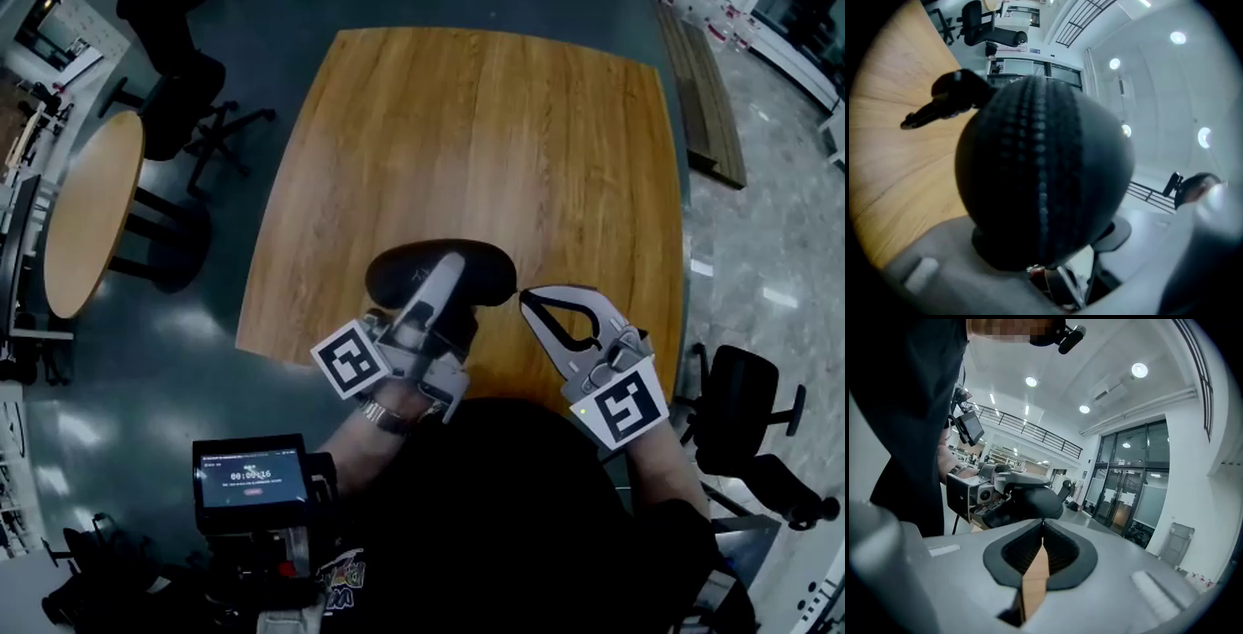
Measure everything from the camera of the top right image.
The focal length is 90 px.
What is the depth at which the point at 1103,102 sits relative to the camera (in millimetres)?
3706

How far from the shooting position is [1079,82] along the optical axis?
3.878 metres

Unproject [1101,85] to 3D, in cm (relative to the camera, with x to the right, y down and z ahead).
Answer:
(248.2, -339.3, 349.8)

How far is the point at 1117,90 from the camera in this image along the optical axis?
2948 mm

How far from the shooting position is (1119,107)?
3126 mm

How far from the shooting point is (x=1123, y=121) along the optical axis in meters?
3.150

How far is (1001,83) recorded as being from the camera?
270.9cm

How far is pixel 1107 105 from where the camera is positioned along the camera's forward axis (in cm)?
357.8

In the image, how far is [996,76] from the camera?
2.562 meters

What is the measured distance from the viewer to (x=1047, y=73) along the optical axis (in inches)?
125.91
